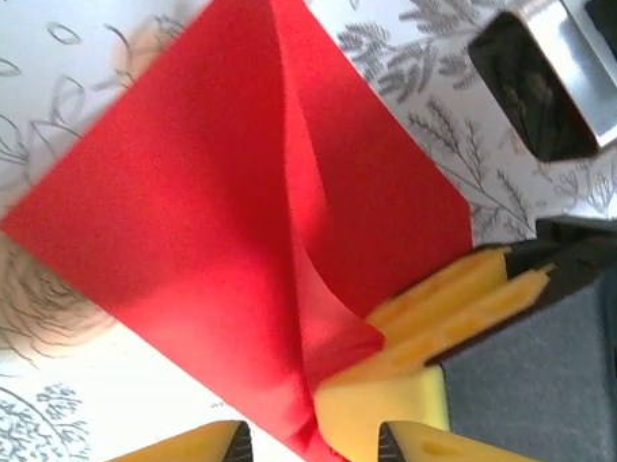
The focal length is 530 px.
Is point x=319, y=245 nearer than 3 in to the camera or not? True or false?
False

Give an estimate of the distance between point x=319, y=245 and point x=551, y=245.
Approx. 2.6 in

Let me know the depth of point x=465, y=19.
Approx. 7.2 in

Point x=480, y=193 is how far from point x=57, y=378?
Approx. 5.7 in

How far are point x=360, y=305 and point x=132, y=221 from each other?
Approx. 2.9 in

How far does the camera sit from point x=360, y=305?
Approx. 6.4 in

